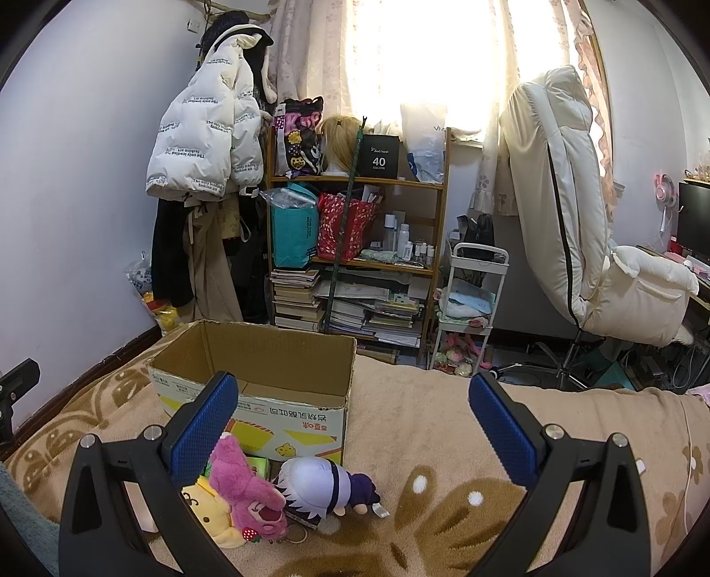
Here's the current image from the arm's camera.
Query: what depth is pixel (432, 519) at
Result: Approximately 22.0 cm.
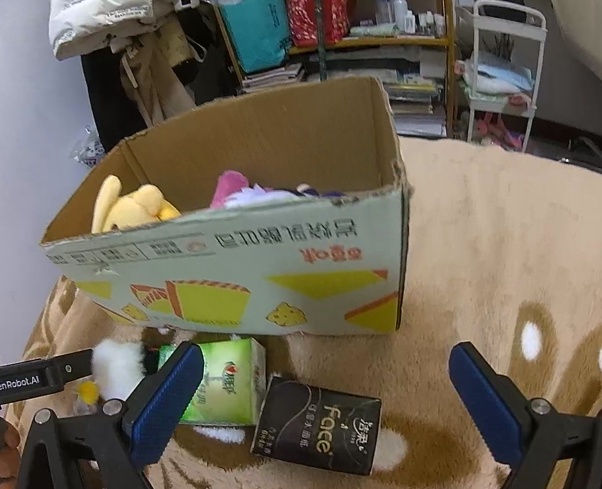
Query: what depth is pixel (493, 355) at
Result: Approximately 14.6 cm.
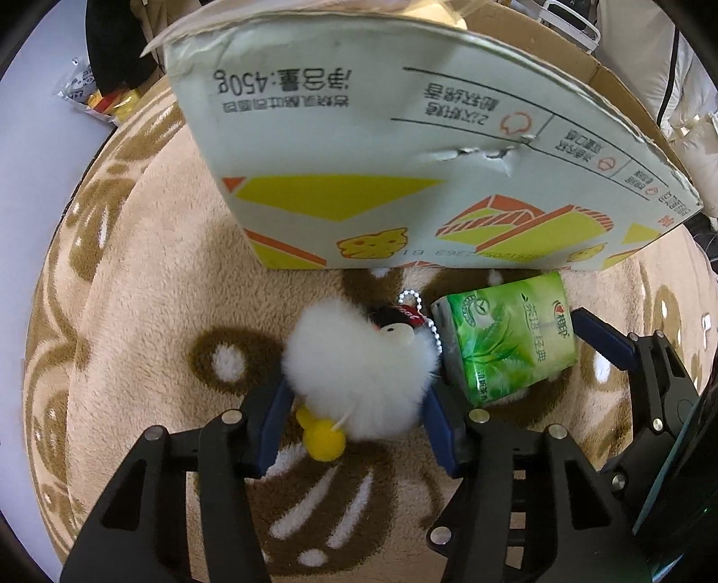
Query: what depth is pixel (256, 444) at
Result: Approximately 6.4 cm.
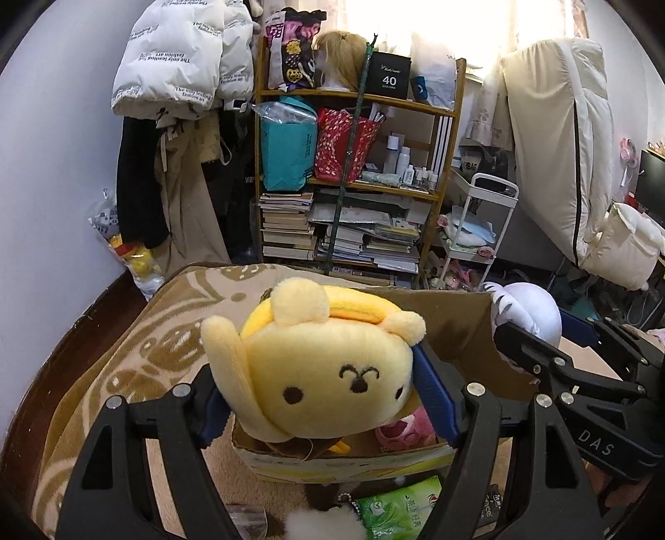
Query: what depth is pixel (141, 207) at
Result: Approximately 66.4 cm.
